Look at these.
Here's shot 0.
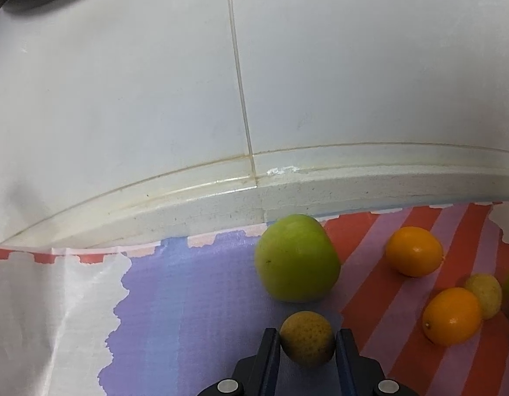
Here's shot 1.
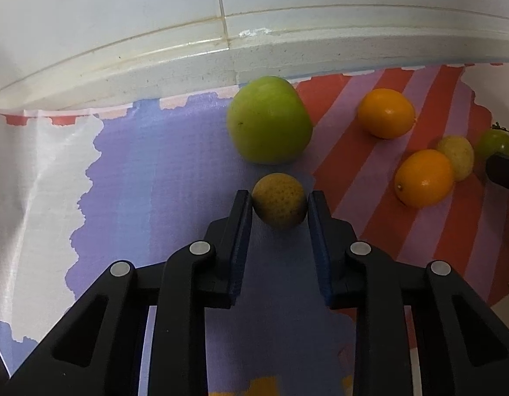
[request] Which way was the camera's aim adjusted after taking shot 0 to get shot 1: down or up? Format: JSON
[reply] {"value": "down"}
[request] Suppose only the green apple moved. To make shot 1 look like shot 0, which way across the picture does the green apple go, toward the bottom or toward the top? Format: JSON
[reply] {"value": "toward the bottom"}
